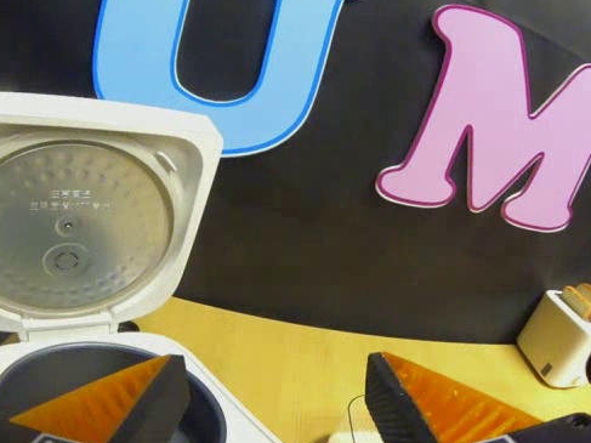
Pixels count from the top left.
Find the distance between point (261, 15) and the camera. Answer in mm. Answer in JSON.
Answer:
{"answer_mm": 380}
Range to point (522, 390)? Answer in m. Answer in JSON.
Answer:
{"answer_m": 0.594}
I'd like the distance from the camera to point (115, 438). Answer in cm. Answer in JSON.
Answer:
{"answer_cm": 8.2}
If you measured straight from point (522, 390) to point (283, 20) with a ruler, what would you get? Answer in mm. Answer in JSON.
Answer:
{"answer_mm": 803}
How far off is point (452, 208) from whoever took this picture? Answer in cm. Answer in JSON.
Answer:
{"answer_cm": 52.4}
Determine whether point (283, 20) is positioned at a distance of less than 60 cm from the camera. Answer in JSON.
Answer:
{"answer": true}
